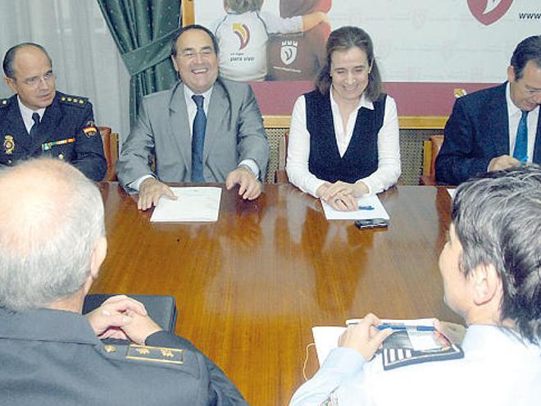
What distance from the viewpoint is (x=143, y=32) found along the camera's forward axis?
12.4ft

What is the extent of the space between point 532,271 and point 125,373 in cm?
65

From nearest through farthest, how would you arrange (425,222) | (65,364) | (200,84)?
(65,364), (425,222), (200,84)

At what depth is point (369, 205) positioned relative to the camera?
216cm

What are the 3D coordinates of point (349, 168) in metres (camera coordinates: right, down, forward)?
(0.38, -0.17, 2.82)

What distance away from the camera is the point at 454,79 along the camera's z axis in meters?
3.70

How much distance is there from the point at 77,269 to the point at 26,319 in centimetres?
12

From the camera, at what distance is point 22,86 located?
2735 mm

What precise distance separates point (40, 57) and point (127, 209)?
41.8 inches

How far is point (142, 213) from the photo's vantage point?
2092 millimetres

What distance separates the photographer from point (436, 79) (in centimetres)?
369

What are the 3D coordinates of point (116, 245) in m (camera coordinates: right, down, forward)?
(-0.49, 0.13, 1.84)

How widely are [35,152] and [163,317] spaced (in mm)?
1766

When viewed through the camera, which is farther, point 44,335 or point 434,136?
point 434,136

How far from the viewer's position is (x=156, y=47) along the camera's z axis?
3.80 m

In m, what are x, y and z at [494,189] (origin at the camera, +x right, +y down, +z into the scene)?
(0.36, -0.02, 0.94)

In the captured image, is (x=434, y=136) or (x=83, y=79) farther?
(x=83, y=79)

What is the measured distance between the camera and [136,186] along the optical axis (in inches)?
91.0

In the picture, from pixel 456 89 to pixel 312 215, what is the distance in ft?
6.84

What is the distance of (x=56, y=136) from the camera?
286 cm

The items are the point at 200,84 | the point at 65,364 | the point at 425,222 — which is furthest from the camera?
the point at 200,84

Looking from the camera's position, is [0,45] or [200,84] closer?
[200,84]

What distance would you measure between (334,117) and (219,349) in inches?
66.6
